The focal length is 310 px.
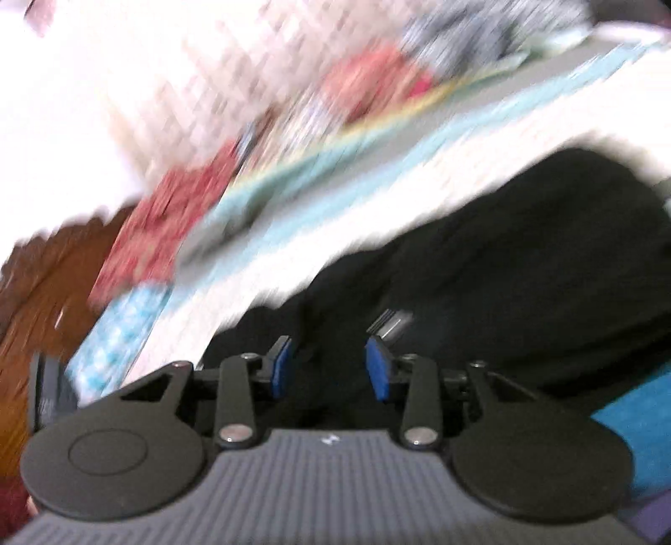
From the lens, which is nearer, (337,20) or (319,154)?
(319,154)

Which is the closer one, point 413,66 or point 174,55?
point 413,66

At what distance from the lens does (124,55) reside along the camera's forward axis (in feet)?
3.634

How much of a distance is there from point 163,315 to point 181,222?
1.374ft

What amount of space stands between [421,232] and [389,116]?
0.466 meters

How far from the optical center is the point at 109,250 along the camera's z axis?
1.153 metres

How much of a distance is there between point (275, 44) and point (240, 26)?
20.0cm

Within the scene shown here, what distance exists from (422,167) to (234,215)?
628 millimetres

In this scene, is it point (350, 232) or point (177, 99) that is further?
point (177, 99)

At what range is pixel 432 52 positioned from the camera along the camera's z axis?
58.5 cm

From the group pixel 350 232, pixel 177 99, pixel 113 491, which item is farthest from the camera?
pixel 177 99

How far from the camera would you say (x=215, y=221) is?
0.898m

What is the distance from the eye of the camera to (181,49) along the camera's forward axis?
3.700 feet

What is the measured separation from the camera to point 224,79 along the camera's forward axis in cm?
123.2

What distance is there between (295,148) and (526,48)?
1.968 ft

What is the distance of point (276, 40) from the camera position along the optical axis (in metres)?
1.117

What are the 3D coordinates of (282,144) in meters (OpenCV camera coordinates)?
(-0.115, -0.316, 0.748)

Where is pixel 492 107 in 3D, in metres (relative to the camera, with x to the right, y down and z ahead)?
(0.241, -0.236, 0.369)

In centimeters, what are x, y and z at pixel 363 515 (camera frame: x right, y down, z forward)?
(0.5, 3.7, 3.7)

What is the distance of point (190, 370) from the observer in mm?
83

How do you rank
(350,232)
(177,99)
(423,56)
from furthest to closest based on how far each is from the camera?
(177,99)
(423,56)
(350,232)

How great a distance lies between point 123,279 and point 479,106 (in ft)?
3.832

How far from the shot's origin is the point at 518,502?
0.033m
